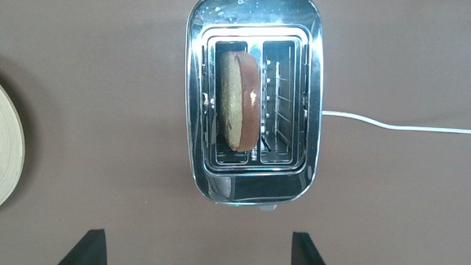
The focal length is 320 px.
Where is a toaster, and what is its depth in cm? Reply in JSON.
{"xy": [273, 24], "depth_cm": 34.1}
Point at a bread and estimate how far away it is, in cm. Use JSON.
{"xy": [240, 86], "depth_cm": 30.8}
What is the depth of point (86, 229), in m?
0.578
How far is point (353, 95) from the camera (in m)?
0.542
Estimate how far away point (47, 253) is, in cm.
58.5
